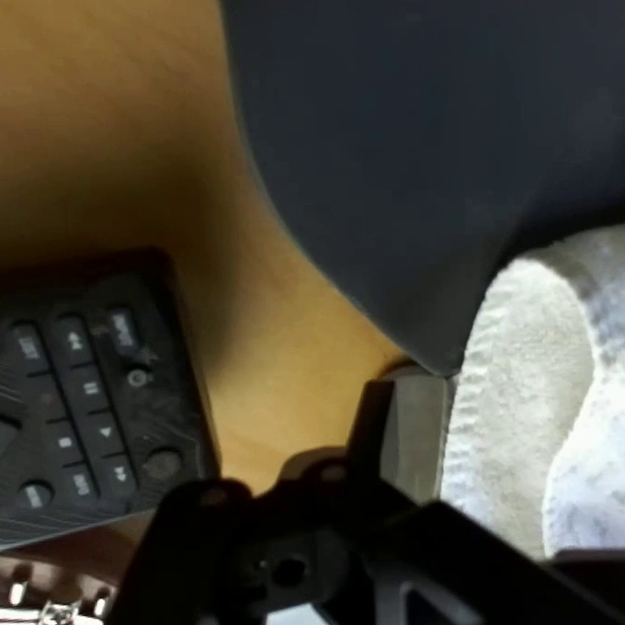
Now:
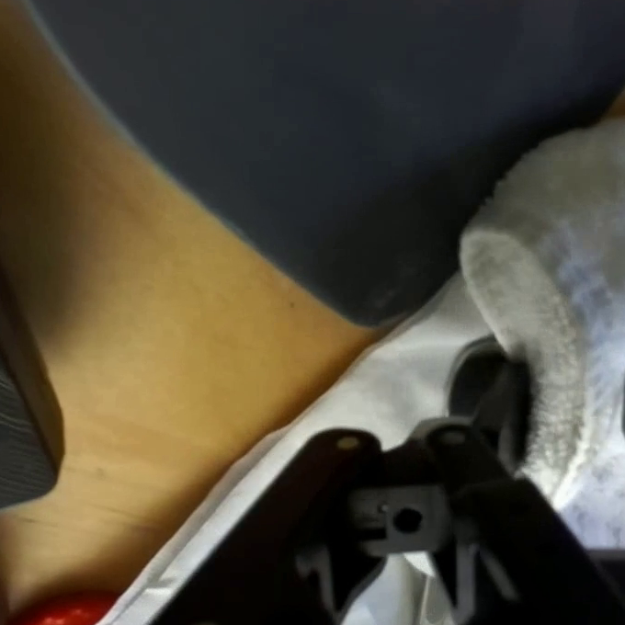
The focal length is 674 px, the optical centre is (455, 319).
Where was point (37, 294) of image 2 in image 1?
[204, 343]
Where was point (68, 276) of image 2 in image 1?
[227, 330]
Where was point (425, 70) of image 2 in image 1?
[499, 188]
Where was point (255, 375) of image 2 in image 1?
[353, 408]
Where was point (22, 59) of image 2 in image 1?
[215, 180]
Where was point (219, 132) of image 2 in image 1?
[355, 239]
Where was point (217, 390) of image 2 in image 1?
[324, 419]
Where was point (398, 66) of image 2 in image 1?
[480, 187]
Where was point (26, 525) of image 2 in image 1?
hidden
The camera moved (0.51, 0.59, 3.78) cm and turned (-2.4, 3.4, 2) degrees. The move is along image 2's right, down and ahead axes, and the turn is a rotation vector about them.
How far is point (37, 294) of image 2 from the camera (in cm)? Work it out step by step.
Match in image 1: (204, 343)
Lens distortion: small
Without the rotation = (204, 343) rotated by (2.4, -3.4, -2) degrees = (158, 325)
Shift in x = 158 - 37 = 121 px
Pixels from centre = 158 - 455 = -297 px
Depth = (focal length * move right - pixels from centre * move ahead) / shift = (674 * 0.51 - (-297) * 3.78) / 121 = (343.74 - (-1122.66)) / 121 = 1466.4 / 121 = 12.1 cm
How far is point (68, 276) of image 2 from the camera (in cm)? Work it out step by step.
Match in image 1: (227, 330)
Lens distortion: small
Without the rotation = (227, 330) rotated by (2.4, -3.4, -2) degrees = (182, 311)
Shift in x = 182 - 68 = 114 px
Pixels from centre = 182 - 455 = -273 px
Depth = (focal length * move right - pixels from centre * move ahead) / shift = (674 * 0.51 - (-273) * 3.78) / 114 = (343.74 - (-1031.94)) / 114 = 1375.68 / 114 = 12.1 cm
